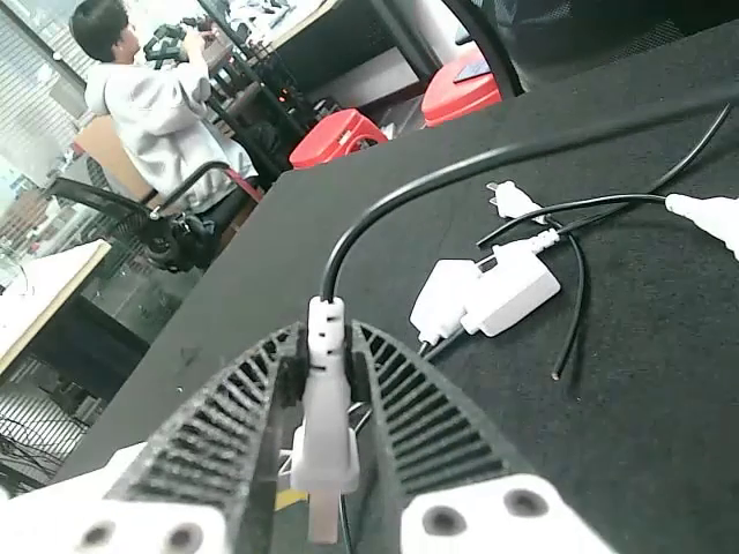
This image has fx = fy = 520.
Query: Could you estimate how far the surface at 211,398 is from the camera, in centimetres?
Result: 10 cm.
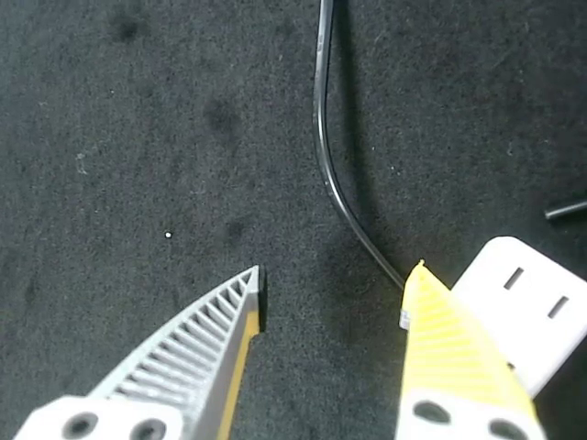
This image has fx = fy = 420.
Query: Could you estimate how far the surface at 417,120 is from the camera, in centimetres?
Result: 14 cm.
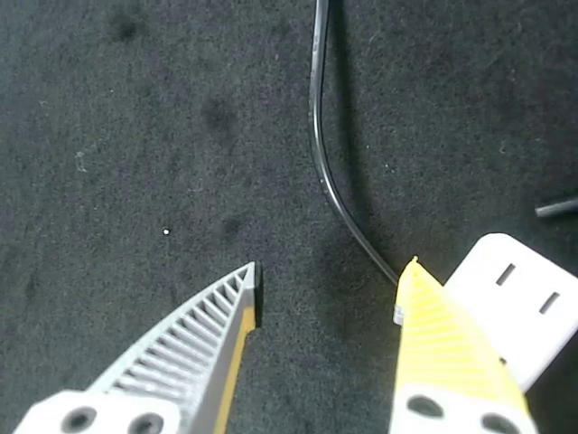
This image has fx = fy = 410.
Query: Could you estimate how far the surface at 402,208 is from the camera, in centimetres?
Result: 14 cm.
